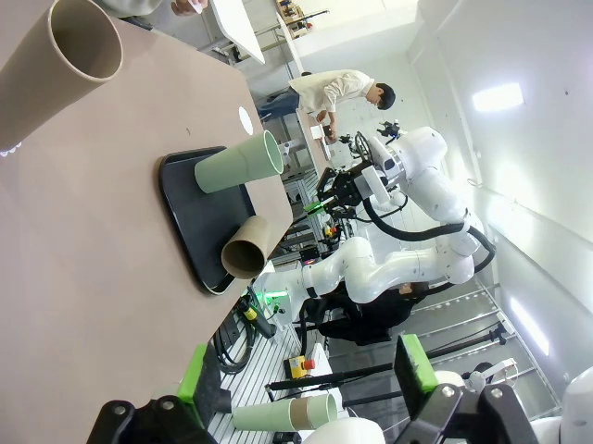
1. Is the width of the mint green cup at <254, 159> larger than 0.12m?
no
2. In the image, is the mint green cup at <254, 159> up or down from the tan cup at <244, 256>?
up
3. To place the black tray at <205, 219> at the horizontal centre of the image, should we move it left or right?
right
